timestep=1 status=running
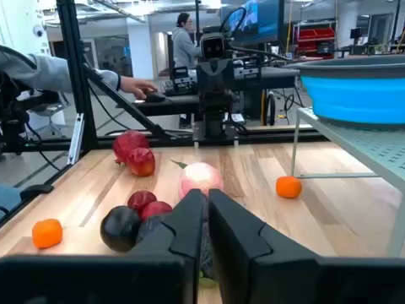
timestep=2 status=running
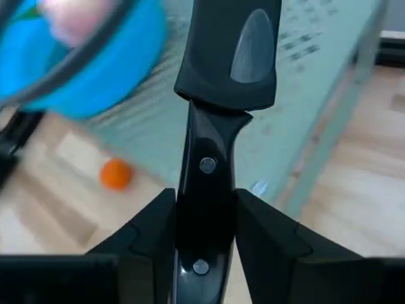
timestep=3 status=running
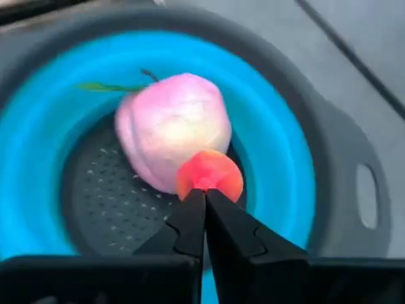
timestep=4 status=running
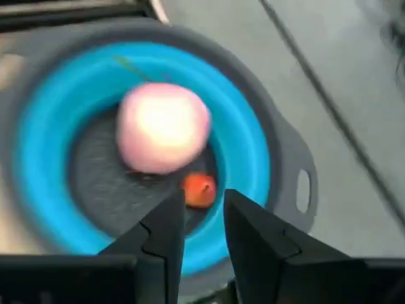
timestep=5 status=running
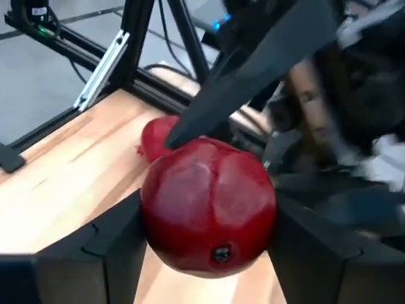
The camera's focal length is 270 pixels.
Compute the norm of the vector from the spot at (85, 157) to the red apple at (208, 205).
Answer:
13.1 in
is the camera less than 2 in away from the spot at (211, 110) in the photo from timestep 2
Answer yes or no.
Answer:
no
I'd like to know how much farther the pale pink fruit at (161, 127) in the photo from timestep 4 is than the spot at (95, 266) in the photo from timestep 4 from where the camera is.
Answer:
6.6 in
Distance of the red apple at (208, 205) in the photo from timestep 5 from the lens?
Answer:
3.1 in
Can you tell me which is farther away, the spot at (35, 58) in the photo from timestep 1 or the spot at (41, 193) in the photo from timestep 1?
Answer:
the spot at (35, 58) in the photo from timestep 1
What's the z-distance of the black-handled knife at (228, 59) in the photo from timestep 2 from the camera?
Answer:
3.8 in
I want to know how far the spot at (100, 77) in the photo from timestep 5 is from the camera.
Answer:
17.2 in
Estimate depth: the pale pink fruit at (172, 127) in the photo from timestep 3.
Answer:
6.1 in
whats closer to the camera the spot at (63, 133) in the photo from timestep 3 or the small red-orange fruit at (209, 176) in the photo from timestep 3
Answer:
the small red-orange fruit at (209, 176) in the photo from timestep 3
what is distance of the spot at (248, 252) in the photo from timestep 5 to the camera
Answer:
3.3 in
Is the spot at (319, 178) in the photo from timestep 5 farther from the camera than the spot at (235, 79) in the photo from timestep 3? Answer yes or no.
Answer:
no
